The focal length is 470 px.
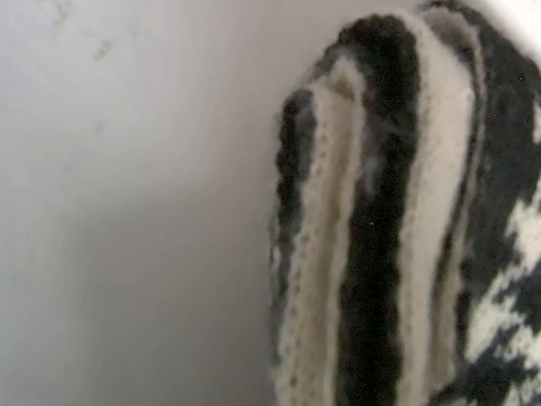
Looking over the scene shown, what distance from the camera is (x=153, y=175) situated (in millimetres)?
121

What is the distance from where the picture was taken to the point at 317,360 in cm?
7.7

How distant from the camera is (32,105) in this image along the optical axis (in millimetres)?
108

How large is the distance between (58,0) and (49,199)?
0.128 feet

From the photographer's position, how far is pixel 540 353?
94 millimetres

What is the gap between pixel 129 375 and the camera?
0.130m

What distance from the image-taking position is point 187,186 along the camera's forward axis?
12.4 cm

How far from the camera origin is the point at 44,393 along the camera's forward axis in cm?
12.4

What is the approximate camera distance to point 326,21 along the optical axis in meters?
0.127

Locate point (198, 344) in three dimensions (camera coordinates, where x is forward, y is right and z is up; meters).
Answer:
(0.135, -0.016, -0.032)

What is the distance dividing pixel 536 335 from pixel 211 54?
0.307ft

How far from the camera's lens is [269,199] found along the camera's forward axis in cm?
13.3

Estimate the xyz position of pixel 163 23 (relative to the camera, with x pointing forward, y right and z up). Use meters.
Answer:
(0.113, -0.024, 0.039)

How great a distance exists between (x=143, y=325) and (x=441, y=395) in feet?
0.246

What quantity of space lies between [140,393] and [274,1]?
96 mm

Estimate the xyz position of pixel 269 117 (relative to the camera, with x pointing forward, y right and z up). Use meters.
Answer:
(0.128, 0.001, 0.022)

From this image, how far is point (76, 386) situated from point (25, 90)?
0.062 meters

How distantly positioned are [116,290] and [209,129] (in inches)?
1.57
